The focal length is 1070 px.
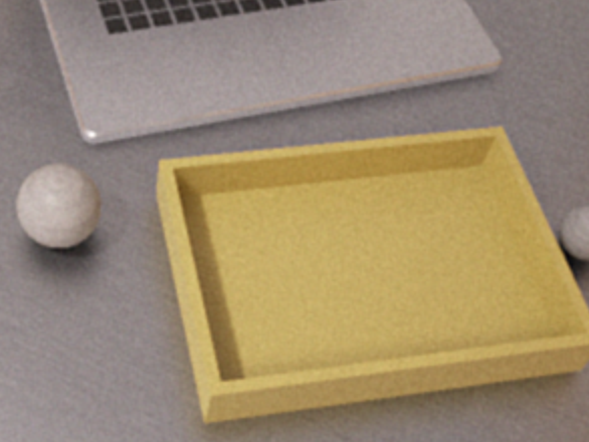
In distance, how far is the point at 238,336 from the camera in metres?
0.70

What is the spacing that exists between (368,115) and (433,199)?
90 mm

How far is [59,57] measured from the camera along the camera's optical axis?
81.2 cm

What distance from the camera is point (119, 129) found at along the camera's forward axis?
77.6 centimetres

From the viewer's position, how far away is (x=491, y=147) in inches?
31.60

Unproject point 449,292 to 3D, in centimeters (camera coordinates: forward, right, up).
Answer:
(75.0, 10.5, -4.9)

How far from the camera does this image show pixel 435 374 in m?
0.69

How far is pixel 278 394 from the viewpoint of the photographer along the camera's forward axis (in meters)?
0.66

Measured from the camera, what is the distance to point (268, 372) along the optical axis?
2.266 feet

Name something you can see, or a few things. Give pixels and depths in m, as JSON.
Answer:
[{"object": "tray", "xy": [366, 272], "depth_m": 0.748}]

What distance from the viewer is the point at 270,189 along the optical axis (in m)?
0.78

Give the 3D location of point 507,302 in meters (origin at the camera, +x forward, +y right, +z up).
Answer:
(0.753, 0.145, -0.055)
